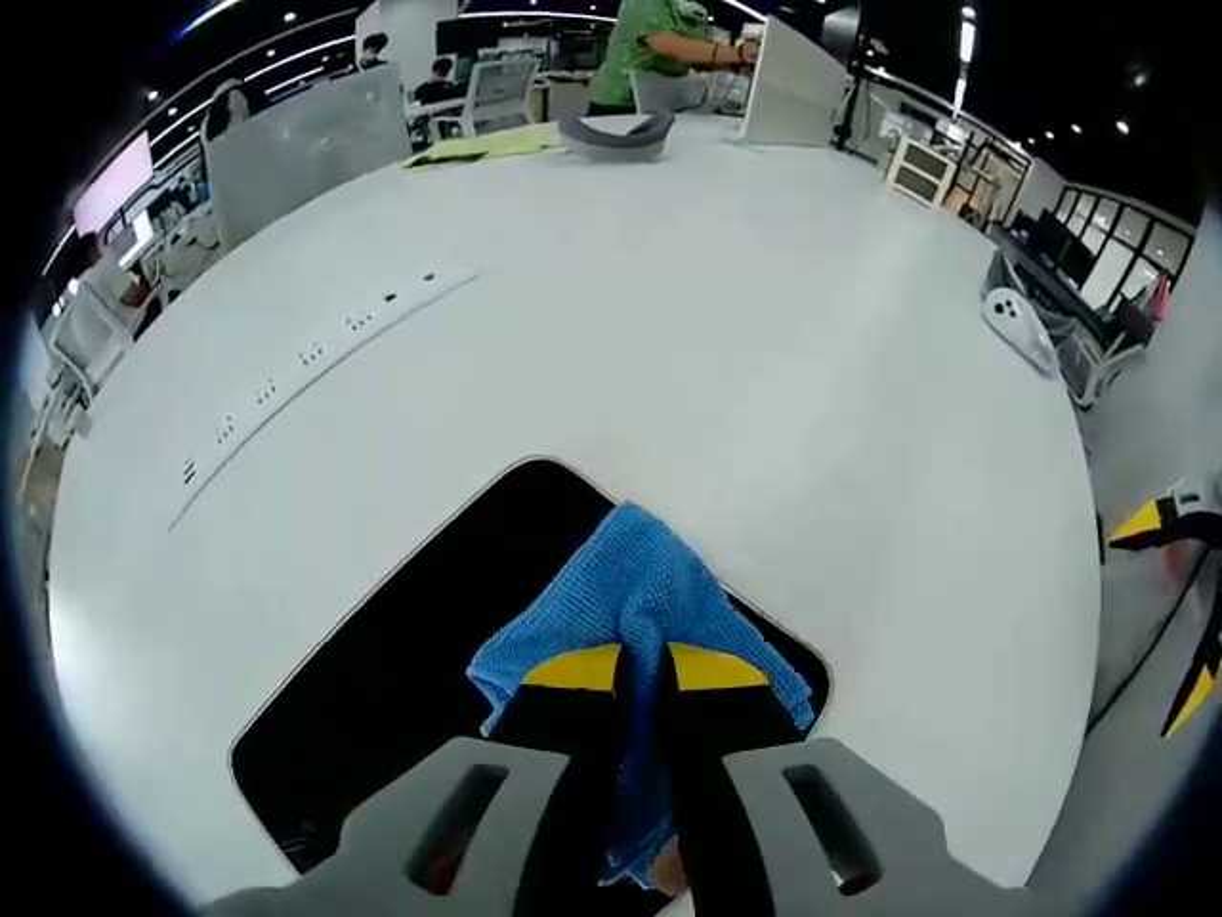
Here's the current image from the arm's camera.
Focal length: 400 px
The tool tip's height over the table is 20 millimeters.
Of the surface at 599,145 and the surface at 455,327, the surface at 455,327 is lower.
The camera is 152 millimeters above the table.
